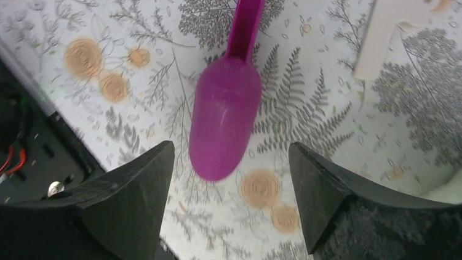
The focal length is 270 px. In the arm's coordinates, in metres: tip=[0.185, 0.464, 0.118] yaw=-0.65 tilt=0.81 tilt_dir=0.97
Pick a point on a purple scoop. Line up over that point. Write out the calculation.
Purple scoop: pixel (224, 119)
Spot straight below the gripper: (237, 130)
Gap right in the picture ≈ -0.010 m
Gap up in the picture ≈ 0.010 m
Picture right, in the arm's axes = (cos(yaw), sin(yaw)) = (cos(-0.65), sin(-0.65)) = (0.796, -0.605)
Picture up, in the arm's axes = (-sin(yaw), cos(yaw)) = (0.605, 0.796)
Move = gap right · picture right + gap up · picture up = -0.010 · (0.796, -0.605) + 0.010 · (0.605, 0.796) = (-0.002, 0.014) m
New position = tip + move = (0.185, 0.464) + (-0.002, 0.014) = (0.183, 0.478) m
Distance to move = √((-0.002)² + 0.014²) = 0.014 m
Lined up already (within 0.02 m)? 0.014 < 0.02, so yes
